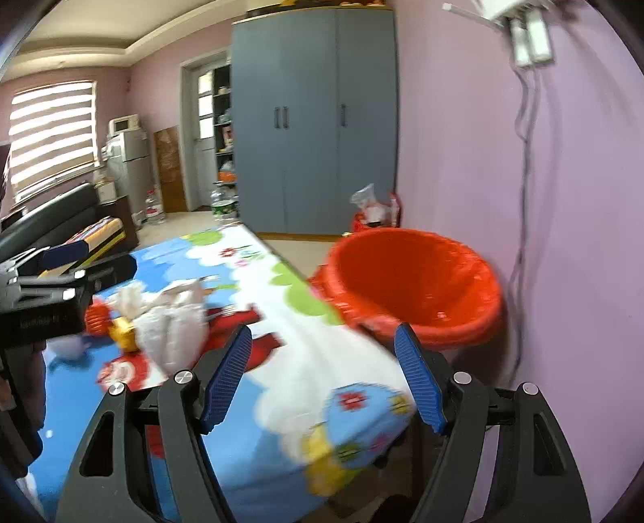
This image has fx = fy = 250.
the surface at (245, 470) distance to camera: 13.4 cm
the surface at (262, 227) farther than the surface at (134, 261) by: 184.5 cm
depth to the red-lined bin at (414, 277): 45.6 cm
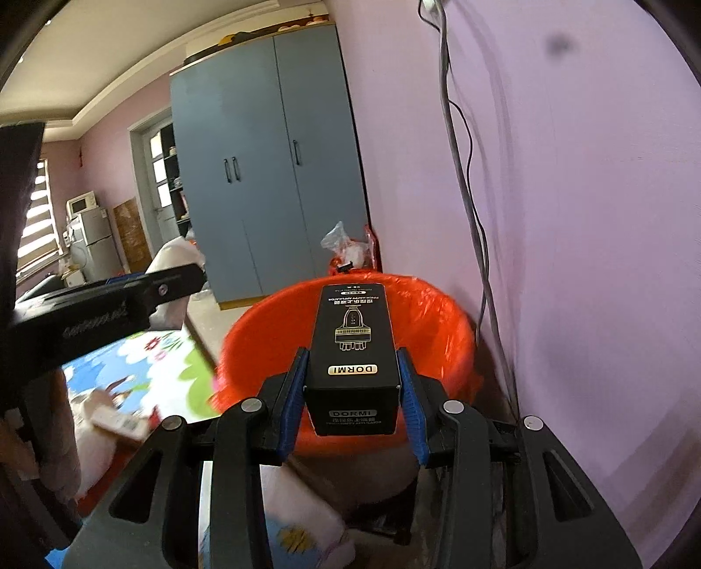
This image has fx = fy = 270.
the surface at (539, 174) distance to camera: 12.9 cm
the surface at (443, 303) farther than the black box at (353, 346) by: 17.0 cm
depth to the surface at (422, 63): 24.3 cm
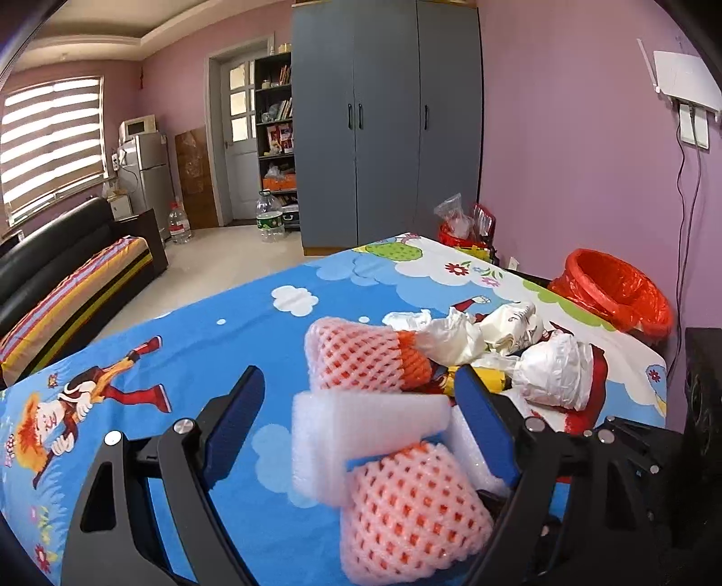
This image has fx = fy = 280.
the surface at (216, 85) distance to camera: 210.3 cm
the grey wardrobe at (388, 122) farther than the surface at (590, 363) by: 126.4 cm
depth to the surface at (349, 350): 19.3 cm
